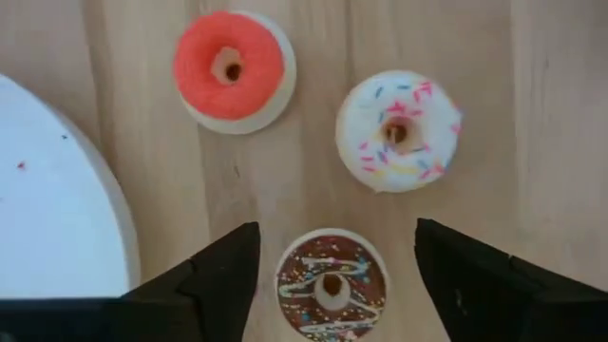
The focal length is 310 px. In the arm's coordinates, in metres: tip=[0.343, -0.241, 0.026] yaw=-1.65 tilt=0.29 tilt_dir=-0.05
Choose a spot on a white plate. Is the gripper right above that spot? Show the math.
White plate: pixel (68, 241)
Going straight down, the gripper lands at: (329, 213)
Error right in the image ≈ -0.121 m
Error up in the image ≈ -0.013 m
Image right, in the arm's axes = (cos(yaw), sin(yaw)) = (cos(-1.65), sin(-1.65)) = (-0.079, -0.997)
Image up, in the arm's axes = (-sin(yaw), cos(yaw)) = (0.997, -0.079)
Move = error right × image right + error up × image up = -0.121 × (-0.079, -0.997) + (-0.013) × (0.997, -0.079) = (-0.003, 0.122) m
New position = tip + move = (0.343, -0.241) + (-0.003, 0.122) = (0.340, -0.119) m
Length of the move = √((-0.003)² + 0.122²) = 0.122 m
Lined up (within 0.02 m)? 0.122 ≥ 0.02, so no
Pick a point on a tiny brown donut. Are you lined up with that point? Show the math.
Tiny brown donut: pixel (332, 278)
Going straight down, the gripper lands at: (329, 213)
Error right in the image ≈ 0.000 m
Error up in the image ≈ -0.024 m
Image right, in the arm's axes = (cos(yaw), sin(yaw)) = (cos(-1.65), sin(-1.65)) = (-0.079, -0.997)
Image up, in the arm's axes = (-sin(yaw), cos(yaw)) = (0.997, -0.079)
Move = error right × image right + error up × image up = 0.000 × (-0.079, -0.997) + (-0.024) × (0.997, -0.079) = (-0.024, 0.002) m
New position = tip + move = (0.343, -0.241) + (-0.024, 0.002) = (0.319, -0.239) m
Length of the move = √((-0.024)² + 0.002²) = 0.024 m
Lined up (within 0.02 m)? 0.024 ≥ 0.02, so no
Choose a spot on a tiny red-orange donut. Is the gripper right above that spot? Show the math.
Tiny red-orange donut: pixel (222, 29)
Going straight down, the gripper lands at: (329, 213)
Error right in the image ≈ -0.042 m
Error up in the image ≈ 0.074 m
Image right, in the arm's axes = (cos(yaw), sin(yaw)) = (cos(-1.65), sin(-1.65)) = (-0.079, -0.997)
Image up, in the arm's axes = (-sin(yaw), cos(yaw)) = (0.997, -0.079)
Move = error right × image right + error up × image up = -0.042 × (-0.079, -0.997) + 0.074 × (0.997, -0.079) = (0.077, 0.036) m
New position = tip + move = (0.343, -0.241) + (0.077, 0.036) = (0.420, -0.205) m
Length of the move = √(0.077² + 0.036²) = 0.085 m
Lined up (within 0.02 m)? 0.085 ≥ 0.02, so no
